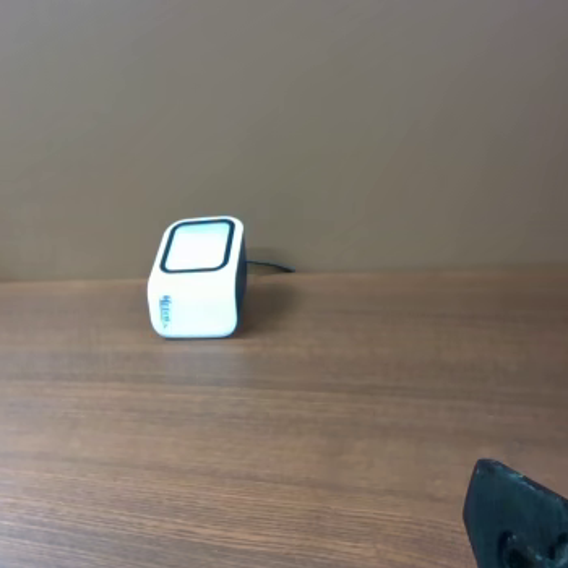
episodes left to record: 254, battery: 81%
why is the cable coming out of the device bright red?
the cable isn't red, it's dark, pretty much black.
how far ahead along the gripper direction is the white barcode scanner located at 198,278
15.7 inches.
On which side, left or right, of the fingers is the white barcode scanner located at 198,278?
Left.
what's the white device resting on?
a brown wood-grain tabletop
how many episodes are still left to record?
254 episodes
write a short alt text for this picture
a small white boxy device with a cable sits on a wood-grain table near a plain wall.
